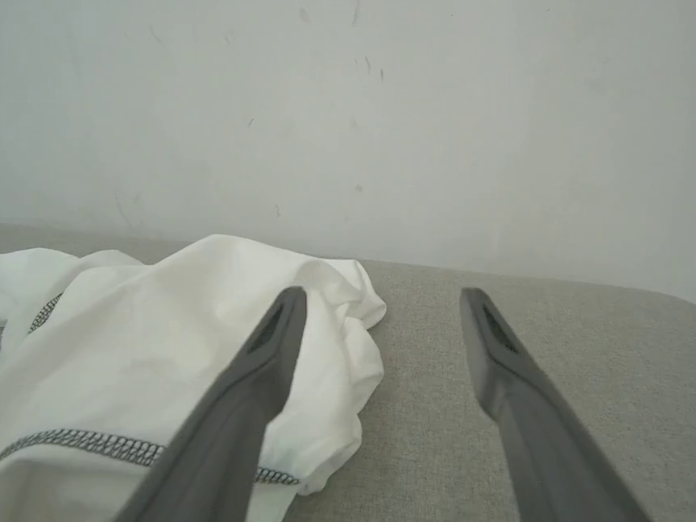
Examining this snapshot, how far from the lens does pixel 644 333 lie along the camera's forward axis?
1.147 ft

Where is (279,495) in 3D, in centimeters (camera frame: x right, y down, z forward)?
(-3.2, 11.0, 18.3)

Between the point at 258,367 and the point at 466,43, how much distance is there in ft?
1.734

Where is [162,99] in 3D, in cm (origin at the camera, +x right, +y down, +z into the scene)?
(-26.4, -23.2, 60.9)

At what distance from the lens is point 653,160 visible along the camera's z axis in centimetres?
48.4

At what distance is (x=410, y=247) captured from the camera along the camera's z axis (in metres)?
0.602

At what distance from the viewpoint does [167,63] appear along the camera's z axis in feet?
1.933

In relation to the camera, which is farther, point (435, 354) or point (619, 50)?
point (619, 50)

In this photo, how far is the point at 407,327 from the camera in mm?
350

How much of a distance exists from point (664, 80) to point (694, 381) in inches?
14.79

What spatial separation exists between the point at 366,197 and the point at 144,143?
346 mm

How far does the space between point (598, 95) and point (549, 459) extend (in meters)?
0.554

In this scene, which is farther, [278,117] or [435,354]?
[278,117]

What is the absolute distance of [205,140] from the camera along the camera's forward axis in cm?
61.6

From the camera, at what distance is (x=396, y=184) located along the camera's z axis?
22.56 inches

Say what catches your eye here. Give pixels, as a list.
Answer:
- garment (195, 314)

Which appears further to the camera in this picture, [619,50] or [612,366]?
[619,50]

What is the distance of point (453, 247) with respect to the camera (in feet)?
1.928
